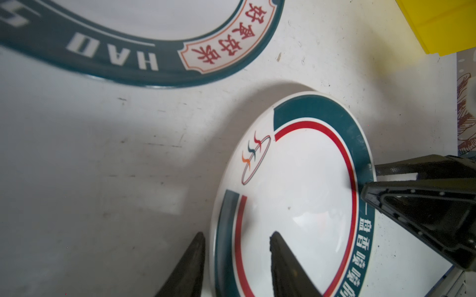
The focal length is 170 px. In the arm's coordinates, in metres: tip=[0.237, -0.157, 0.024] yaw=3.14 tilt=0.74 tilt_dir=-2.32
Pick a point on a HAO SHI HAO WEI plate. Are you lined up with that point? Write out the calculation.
HAO SHI HAO WEI plate: at (300, 168)
Where the gripper would land if it went straight down: (233, 236)
Offset right in the picture ≈ 0.060 m
Offset up in the picture ≈ 0.035 m
Picture right, in the arm's axes = (cos(yaw), sin(yaw)) = (cos(3.14), sin(3.14)) = (-1.000, 0.002)
Picture up, in the arm's axes = (-sin(yaw), cos(yaw)) = (-0.002, -1.000)
Move = offset right · picture right + offset up · picture up = 0.060 · (-1.000, 0.002) + 0.035 · (-0.002, -1.000) = (-0.060, -0.035) m
Target = tip + move = (0.237, -0.157) + (-0.060, -0.035) = (0.177, -0.192) m
Length of the move = √((-0.060)² + (-0.035)²) = 0.069 m
Lined up (within 0.02 m)? 0.069 ≥ 0.02, so no
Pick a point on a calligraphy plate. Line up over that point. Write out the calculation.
Calligraphy plate: at (139, 42)
Where the gripper would land if it went straight down: (233, 236)
Offset right in the picture ≈ -0.050 m
Offset up in the picture ≈ 0.094 m
Picture right, in the arm's axes = (cos(yaw), sin(yaw)) = (cos(3.14), sin(3.14)) = (-1.000, 0.002)
Picture up, in the arm's axes = (-sin(yaw), cos(yaw)) = (-0.002, -1.000)
Move = offset right · picture right + offset up · picture up = -0.050 · (-1.000, 0.002) + 0.094 · (-0.002, -1.000) = (0.050, -0.094) m
Target = tip + move = (0.237, -0.157) + (0.050, -0.094) = (0.287, -0.251) m
Length of the move = √(0.050² + (-0.094)²) = 0.106 m
Already lined up (within 0.02 m)? 0.106 ≥ 0.02, so no
